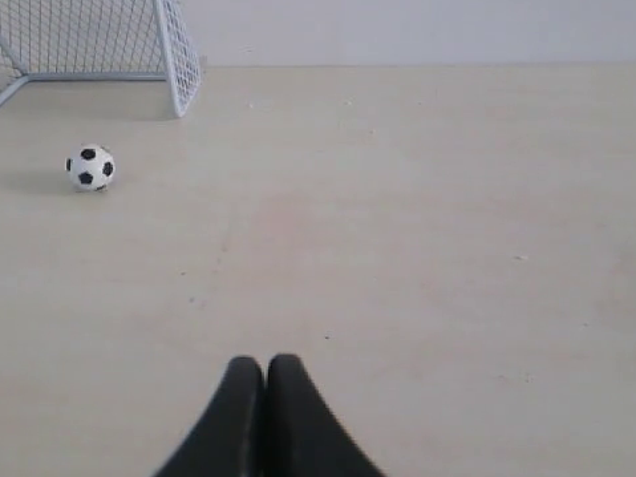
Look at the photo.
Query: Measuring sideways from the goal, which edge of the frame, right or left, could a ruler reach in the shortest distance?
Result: Left.
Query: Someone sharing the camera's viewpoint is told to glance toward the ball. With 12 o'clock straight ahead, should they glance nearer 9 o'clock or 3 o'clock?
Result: 9 o'clock.
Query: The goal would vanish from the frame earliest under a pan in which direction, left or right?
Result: Right.
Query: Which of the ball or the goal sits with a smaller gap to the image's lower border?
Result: The ball.
